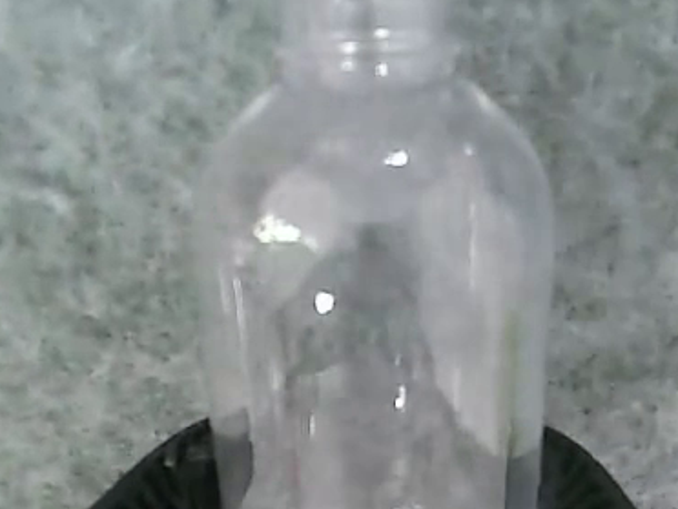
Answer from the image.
depth from camera for the surface at x=675, y=462
(Unit: centimetres)
Answer: 13.1 centimeters.
Tell me the distance from the viewpoint to the surface at x=135, y=411. (Unit: centimetres)
Answer: 13.1 centimeters.
So how far is the surface at x=135, y=411 from the surface at x=0, y=400, in centimetres?
Answer: 2.1 centimeters.
From where this photo was taken, how far away is the surface at x=223, y=92, in centimetres?
Answer: 11.5 centimeters.
